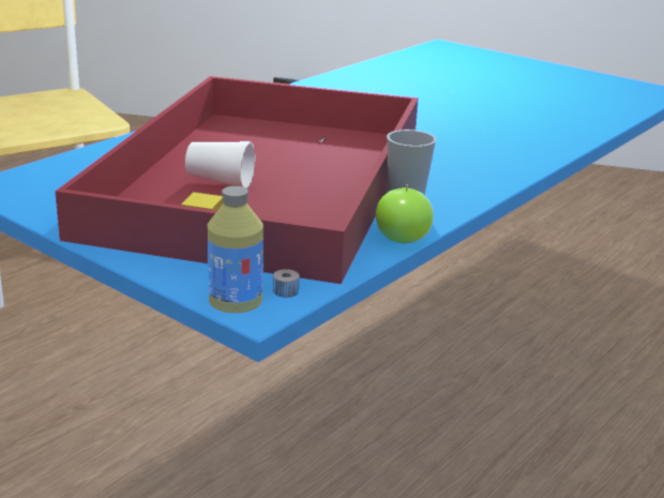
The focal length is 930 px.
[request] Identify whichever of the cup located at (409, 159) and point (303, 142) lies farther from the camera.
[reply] point (303, 142)
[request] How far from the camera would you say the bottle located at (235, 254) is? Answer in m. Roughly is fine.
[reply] 1.1
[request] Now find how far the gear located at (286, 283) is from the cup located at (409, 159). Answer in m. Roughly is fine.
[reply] 0.3
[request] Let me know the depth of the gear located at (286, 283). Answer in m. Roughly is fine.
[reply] 1.2
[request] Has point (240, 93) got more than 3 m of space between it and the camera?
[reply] No.
